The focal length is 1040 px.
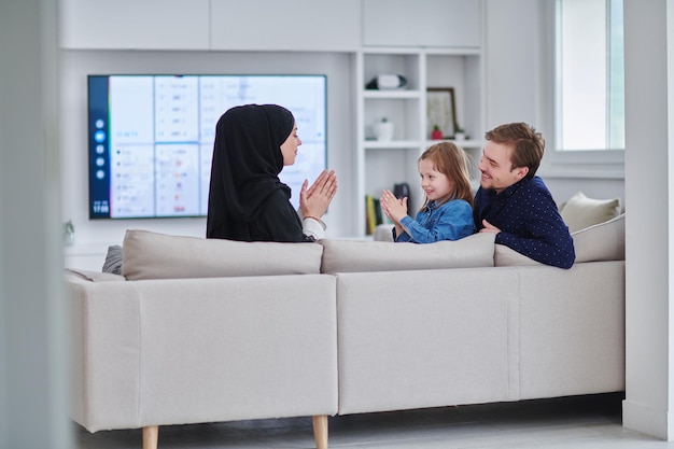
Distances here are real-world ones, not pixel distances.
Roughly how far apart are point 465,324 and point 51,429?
98.6 inches

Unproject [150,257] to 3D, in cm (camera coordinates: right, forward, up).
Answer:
(-60, 333, -11)

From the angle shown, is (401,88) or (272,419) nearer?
(272,419)

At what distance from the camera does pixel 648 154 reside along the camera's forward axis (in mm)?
3639

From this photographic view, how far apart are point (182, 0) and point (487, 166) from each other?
3519 millimetres

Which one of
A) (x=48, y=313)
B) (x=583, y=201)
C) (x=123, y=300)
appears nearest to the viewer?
(x=48, y=313)

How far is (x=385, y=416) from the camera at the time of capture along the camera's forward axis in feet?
13.5

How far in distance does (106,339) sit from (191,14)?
401 cm

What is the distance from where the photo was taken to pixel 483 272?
3.63 m

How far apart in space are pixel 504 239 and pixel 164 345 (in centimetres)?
129

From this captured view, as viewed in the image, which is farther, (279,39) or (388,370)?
(279,39)

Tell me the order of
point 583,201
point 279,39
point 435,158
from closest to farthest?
1. point 435,158
2. point 583,201
3. point 279,39

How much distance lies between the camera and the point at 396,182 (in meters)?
7.70

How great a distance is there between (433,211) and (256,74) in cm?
351

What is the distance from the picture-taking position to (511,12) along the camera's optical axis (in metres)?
7.13

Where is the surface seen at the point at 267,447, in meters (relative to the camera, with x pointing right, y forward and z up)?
(-0.24, 3.59, -0.77)

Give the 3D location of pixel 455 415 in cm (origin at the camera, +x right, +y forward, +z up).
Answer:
(47, 412, -75)

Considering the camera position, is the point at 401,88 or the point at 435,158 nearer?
the point at 435,158

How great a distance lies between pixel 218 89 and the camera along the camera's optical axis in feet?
23.4

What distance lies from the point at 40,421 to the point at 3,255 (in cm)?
20

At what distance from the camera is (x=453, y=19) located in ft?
24.1

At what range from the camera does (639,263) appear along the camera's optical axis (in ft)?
12.2

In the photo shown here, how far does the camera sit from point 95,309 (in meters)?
3.19
